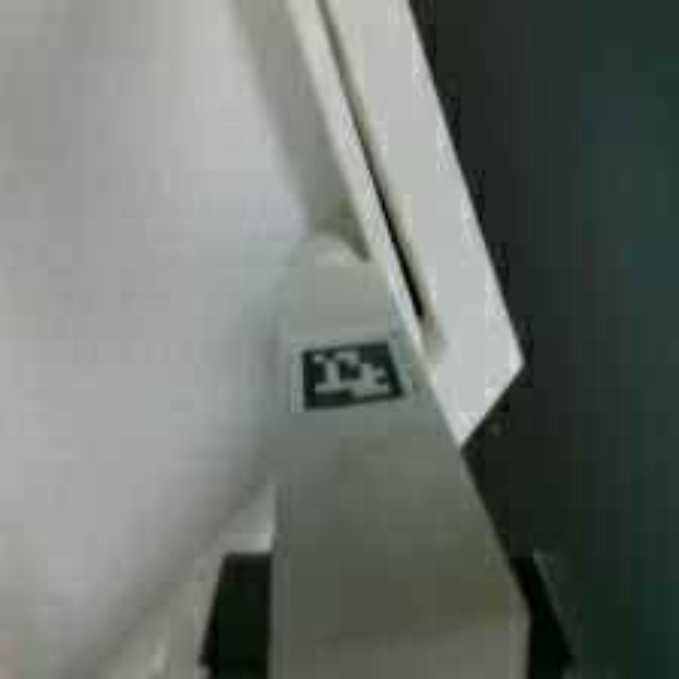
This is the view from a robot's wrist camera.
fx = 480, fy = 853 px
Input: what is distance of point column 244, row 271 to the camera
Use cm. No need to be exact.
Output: It's 18 centimetres away.
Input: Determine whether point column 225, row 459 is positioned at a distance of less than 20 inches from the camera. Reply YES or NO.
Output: YES
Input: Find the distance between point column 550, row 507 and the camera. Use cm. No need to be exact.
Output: 21 centimetres.
